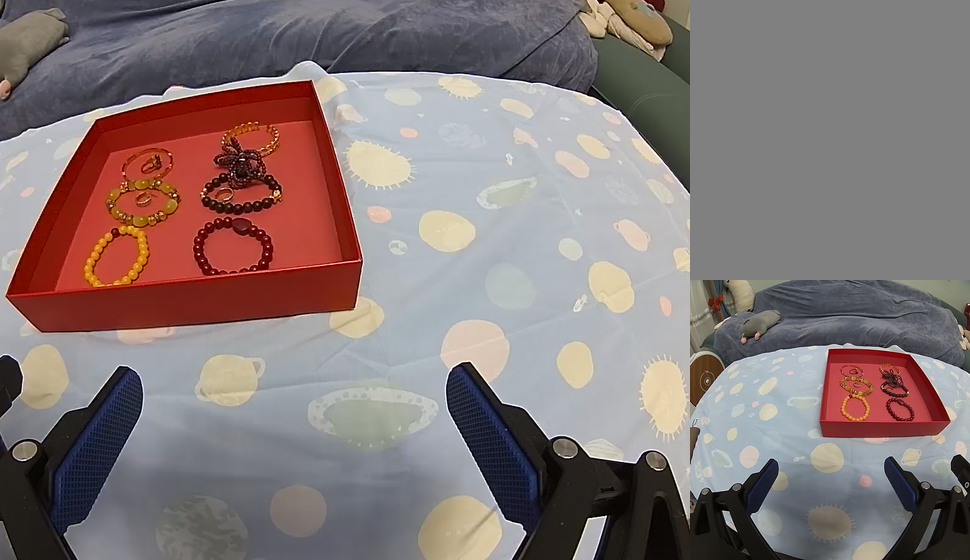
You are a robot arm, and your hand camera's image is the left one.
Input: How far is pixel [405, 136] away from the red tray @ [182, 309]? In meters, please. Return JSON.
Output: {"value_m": 0.283}
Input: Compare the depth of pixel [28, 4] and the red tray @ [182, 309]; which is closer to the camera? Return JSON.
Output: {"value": "red tray @ [182, 309]"}
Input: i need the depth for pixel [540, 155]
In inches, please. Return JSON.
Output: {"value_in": 14.3}
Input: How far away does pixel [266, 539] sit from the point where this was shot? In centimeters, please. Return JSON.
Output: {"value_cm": 16.1}
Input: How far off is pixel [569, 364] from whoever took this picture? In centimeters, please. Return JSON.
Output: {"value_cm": 22.5}
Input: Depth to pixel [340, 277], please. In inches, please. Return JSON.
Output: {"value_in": 8.4}
